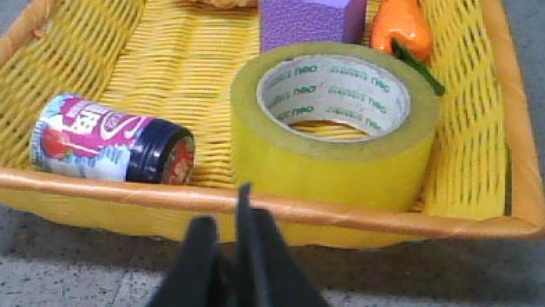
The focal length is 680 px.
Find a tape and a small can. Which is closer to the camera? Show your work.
Tape: at (357, 87), depth ≈ 40.5 cm
Small can: at (87, 140), depth ≈ 35.2 cm
Depths: 35.2 < 40.5
Closer to the camera: small can
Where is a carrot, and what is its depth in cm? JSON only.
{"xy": [400, 22], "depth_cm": 45.0}
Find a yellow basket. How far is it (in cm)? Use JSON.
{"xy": [103, 33], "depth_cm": 49.4}
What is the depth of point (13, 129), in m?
0.385
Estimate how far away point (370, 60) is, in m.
0.398
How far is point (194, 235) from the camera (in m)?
0.104
